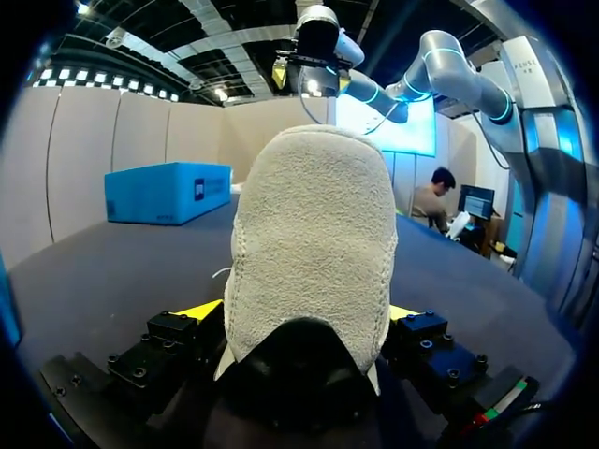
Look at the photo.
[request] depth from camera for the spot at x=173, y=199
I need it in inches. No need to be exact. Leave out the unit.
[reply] 14
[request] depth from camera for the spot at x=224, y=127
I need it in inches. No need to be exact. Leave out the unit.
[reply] 94
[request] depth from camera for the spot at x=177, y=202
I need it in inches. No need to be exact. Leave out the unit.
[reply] 15
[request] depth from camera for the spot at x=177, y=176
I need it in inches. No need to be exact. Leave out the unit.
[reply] 14
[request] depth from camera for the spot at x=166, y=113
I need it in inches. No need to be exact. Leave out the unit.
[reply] 68
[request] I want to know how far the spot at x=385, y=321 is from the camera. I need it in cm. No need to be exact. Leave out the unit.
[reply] 6
